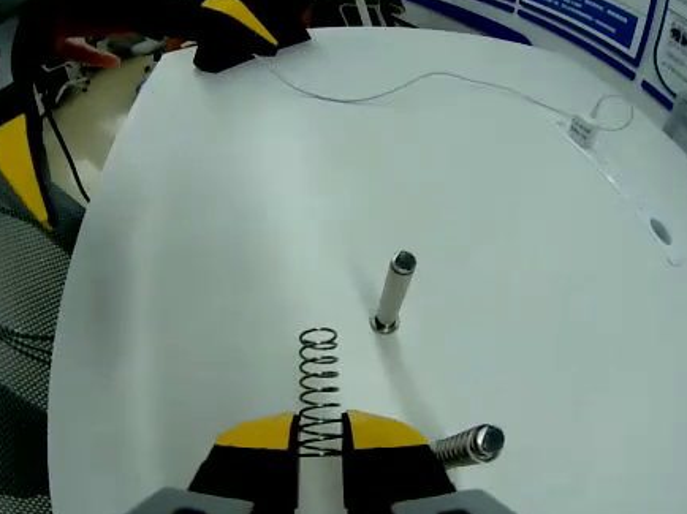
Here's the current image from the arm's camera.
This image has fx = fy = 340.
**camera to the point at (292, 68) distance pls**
17.2 inches

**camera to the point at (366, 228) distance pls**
9.4 inches

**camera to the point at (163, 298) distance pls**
7.6 inches

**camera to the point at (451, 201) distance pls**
10.2 inches

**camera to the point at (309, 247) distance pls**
8.8 inches

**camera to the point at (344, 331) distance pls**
7.4 inches

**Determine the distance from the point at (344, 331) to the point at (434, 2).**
162.5 inches

